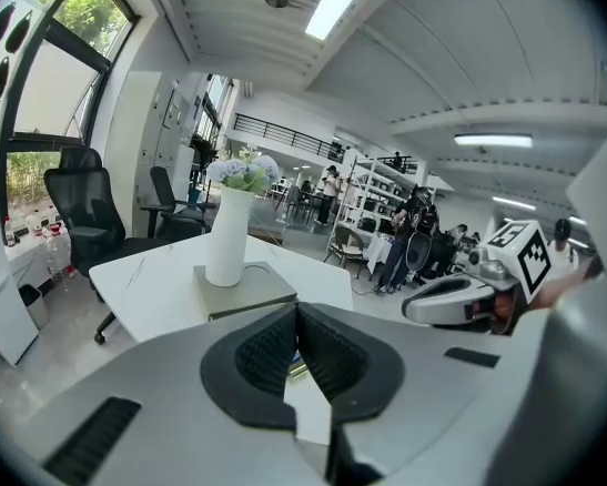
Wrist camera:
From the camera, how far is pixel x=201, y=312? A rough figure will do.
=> about 14 inches
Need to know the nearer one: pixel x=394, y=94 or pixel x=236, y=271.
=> pixel x=236, y=271
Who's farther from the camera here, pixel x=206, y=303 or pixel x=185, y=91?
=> pixel x=185, y=91
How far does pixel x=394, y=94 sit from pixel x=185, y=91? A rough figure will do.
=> about 134 inches
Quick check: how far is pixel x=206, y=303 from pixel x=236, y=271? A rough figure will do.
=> about 4 inches
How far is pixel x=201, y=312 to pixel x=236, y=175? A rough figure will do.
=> about 13 inches
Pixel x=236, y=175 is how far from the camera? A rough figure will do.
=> about 12 inches
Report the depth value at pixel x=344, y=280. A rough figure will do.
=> about 28 inches
